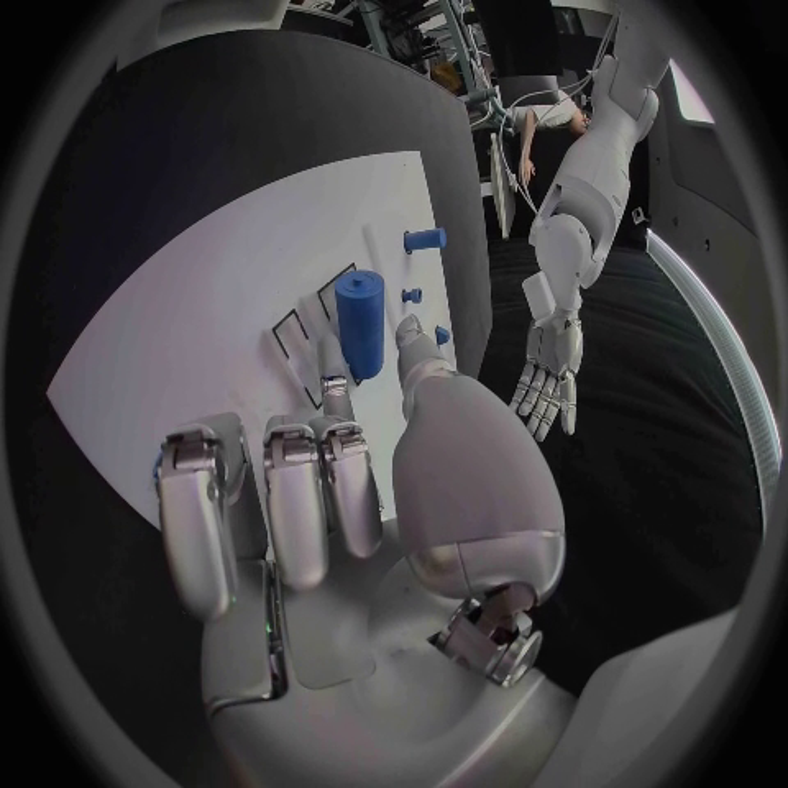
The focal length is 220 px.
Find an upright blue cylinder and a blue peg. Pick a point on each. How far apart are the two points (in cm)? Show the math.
Upright blue cylinder: at (361, 320), depth ≈ 13.8 cm
Blue peg: at (426, 242), depth ≈ 20.7 cm
Difference in the image plane ≈ 10.5 cm
Depth difference = 20.7 - 13.8 = 6.9 cm
Total distance = √(difference in the image plane² + depth difference²) = √(10.5² + 6.9²) = 12.6 cm
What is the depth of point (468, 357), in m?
0.504
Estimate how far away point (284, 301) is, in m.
0.132
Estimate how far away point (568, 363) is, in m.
0.232
